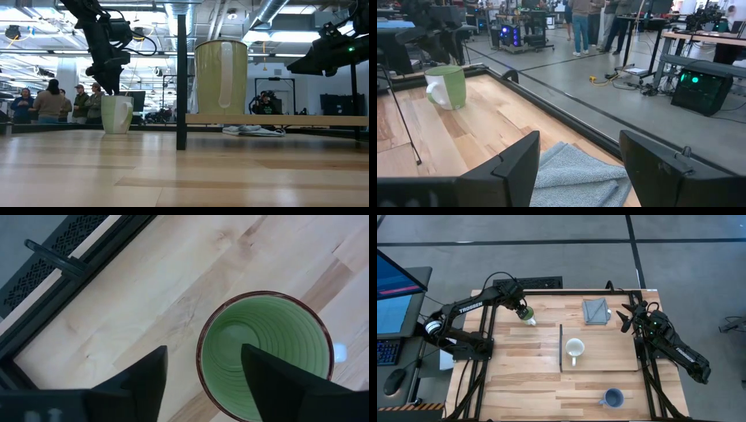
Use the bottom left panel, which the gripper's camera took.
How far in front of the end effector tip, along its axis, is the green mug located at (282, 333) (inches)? 1.9 in
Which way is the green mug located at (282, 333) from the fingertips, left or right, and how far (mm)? right by 71 mm
